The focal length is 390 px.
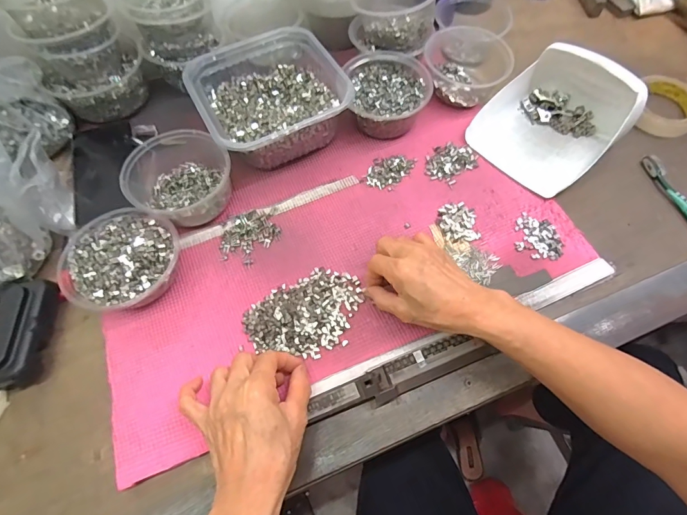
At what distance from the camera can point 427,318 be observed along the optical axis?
34.4 centimetres

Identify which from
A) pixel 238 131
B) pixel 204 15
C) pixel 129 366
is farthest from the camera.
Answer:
pixel 204 15

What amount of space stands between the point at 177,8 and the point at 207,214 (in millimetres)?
285

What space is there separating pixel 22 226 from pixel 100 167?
18.3 centimetres

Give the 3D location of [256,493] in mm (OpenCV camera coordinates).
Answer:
(-60, 169, 284)

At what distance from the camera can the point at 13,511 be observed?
14.39 inches

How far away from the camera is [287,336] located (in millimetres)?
399

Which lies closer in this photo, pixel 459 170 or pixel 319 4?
pixel 459 170

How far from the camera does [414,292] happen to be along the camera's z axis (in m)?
0.343

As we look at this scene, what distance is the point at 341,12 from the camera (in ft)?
1.840

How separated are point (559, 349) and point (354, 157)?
13.06 inches

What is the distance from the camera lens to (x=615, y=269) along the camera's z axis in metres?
0.420

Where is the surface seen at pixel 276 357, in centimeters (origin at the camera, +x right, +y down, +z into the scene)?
(-5.8, 9.1, 35.8)

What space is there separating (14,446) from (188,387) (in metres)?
0.189

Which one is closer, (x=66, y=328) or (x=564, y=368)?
(x=564, y=368)

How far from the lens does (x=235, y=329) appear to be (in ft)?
1.365

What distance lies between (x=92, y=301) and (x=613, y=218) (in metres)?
0.584

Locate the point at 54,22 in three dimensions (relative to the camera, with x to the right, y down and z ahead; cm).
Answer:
(-32.8, -27.0, 47.7)

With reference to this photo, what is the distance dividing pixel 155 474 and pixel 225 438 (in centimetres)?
10.3

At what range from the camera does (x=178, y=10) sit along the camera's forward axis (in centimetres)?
51.9

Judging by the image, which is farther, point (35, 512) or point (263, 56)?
point (263, 56)

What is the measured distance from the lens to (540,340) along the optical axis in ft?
1.022

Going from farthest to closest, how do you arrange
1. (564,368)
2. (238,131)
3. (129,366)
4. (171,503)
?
(238,131)
(129,366)
(171,503)
(564,368)
